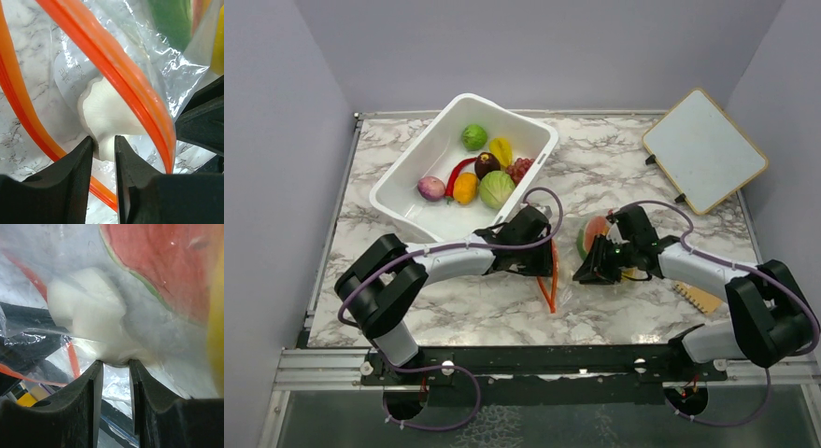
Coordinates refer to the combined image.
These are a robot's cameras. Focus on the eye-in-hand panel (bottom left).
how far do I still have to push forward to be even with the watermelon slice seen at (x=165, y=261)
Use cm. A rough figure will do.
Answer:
3
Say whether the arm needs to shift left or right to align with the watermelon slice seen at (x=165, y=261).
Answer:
right
